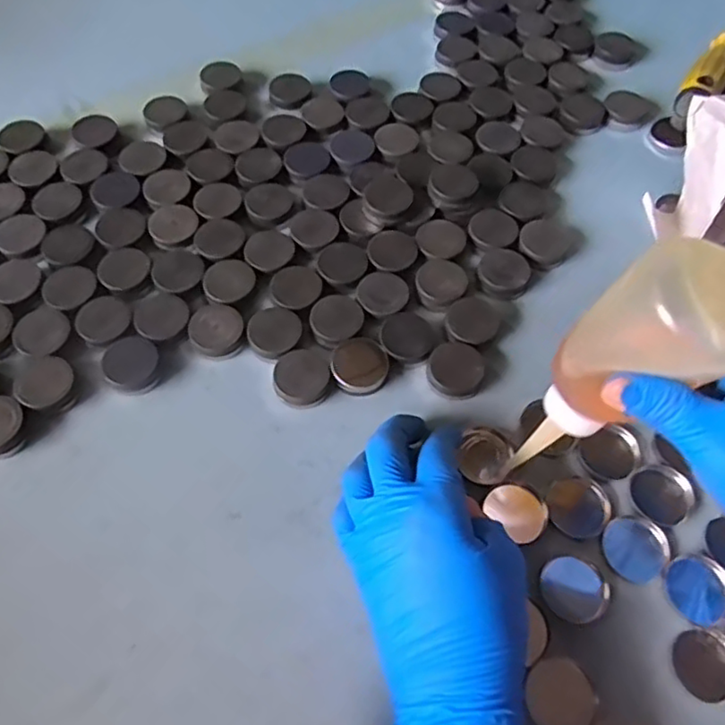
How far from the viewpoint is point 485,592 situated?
0.27 meters

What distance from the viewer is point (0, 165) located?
0.44 m

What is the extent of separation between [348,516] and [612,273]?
0.812 ft

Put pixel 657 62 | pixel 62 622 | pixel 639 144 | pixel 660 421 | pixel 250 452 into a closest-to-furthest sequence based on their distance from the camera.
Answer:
pixel 660 421
pixel 62 622
pixel 250 452
pixel 639 144
pixel 657 62

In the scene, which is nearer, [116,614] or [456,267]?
[116,614]

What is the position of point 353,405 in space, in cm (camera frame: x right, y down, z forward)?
(-0.6, 2.6, 36.9)

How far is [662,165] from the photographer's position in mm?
480

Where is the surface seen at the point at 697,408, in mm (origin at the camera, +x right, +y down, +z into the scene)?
(134, 18, 252)

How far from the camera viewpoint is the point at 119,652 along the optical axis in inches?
11.78

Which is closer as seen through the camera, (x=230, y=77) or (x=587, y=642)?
(x=587, y=642)

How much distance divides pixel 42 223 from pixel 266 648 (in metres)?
0.31

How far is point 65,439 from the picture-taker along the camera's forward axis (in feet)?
1.16

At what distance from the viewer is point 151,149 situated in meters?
0.46

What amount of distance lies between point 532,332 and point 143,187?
0.28 m

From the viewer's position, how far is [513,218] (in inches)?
17.10

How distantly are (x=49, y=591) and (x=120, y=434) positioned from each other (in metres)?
0.09

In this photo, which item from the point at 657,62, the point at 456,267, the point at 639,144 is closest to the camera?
the point at 456,267

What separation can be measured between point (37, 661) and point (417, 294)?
0.941 feet

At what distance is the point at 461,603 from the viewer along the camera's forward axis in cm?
26.3

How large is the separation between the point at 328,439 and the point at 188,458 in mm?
80

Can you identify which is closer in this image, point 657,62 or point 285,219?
point 285,219

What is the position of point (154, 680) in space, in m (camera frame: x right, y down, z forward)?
(-0.098, 0.151, 0.295)

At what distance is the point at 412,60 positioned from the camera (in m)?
0.55
